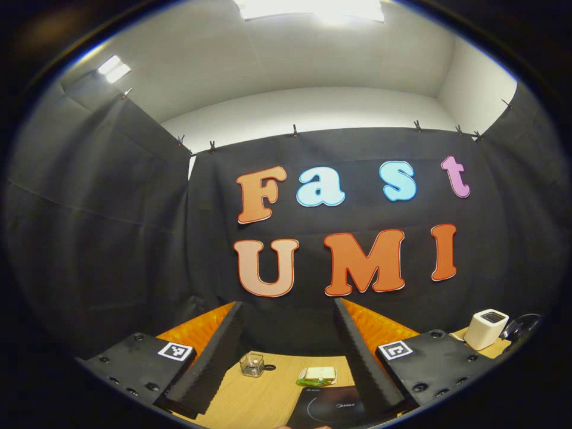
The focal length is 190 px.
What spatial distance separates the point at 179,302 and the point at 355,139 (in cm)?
123.1

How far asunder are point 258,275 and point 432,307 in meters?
0.816

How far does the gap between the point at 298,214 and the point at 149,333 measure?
33.37 inches

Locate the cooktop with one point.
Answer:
(329, 410)

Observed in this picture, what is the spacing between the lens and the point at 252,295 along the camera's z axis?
0.757 meters

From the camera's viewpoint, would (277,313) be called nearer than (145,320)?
No

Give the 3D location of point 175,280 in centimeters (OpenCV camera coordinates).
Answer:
(-48.1, 32.6, 68.3)

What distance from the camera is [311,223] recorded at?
30.78 inches

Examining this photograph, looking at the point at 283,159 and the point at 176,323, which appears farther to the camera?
the point at 283,159

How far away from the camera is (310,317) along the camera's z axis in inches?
26.65

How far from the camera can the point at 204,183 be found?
966mm

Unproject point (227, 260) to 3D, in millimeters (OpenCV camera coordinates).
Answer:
(-271, 242, 826)

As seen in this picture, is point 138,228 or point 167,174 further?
point 167,174

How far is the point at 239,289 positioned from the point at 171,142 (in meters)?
0.946

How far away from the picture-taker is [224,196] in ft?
3.032

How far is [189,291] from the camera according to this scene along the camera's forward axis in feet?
2.442

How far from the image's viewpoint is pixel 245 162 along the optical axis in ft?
3.189

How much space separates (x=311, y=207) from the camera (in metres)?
0.805
